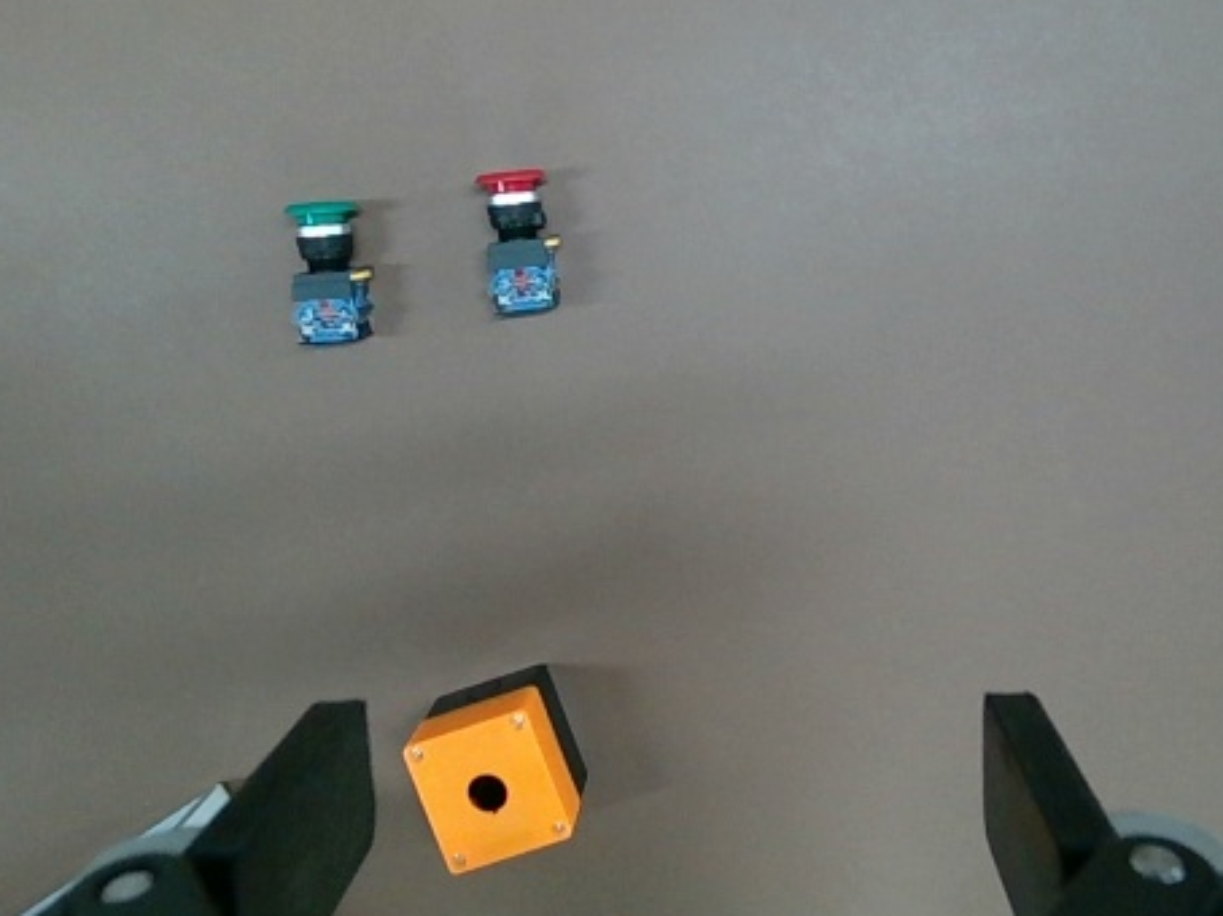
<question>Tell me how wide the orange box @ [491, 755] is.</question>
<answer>3.5 inches</answer>
